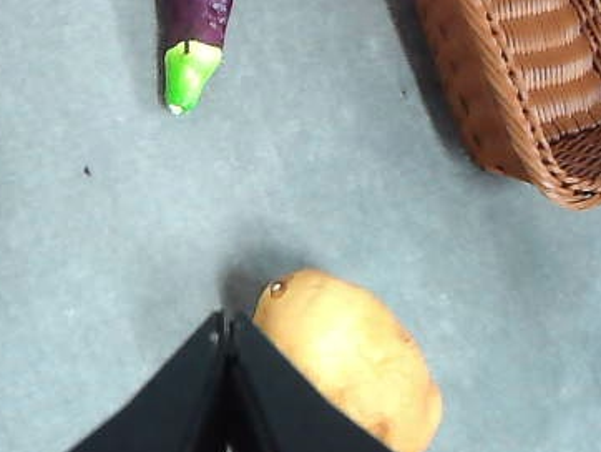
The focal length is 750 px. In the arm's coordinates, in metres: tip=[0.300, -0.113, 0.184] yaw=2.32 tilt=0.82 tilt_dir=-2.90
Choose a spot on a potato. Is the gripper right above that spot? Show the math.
Potato: pixel (354, 359)
Where the gripper would land: (12, 396)
Error right in the picture ≈ 0.116 m
Error up in the picture ≈ 0.013 m
Picture right, in the arm's axes = (cos(yaw), sin(yaw)) = (cos(2.32), sin(2.32)) = (-0.681, 0.732)
Picture up, in the arm's axes = (-sin(yaw), cos(yaw)) = (-0.732, -0.681)
Move = error right × picture right + error up × picture up = 0.116 × (-0.681, 0.732) + 0.013 × (-0.732, -0.681) = (-0.089, 0.076) m
Goal = tip + move = (0.300, -0.113) + (-0.089, 0.076) = (0.211, -0.037) m
Distance to move = √((-0.089)² + 0.076²) = 0.117 m
Lined up (within 0.02 m)? 0.117 ≥ 0.02, so no
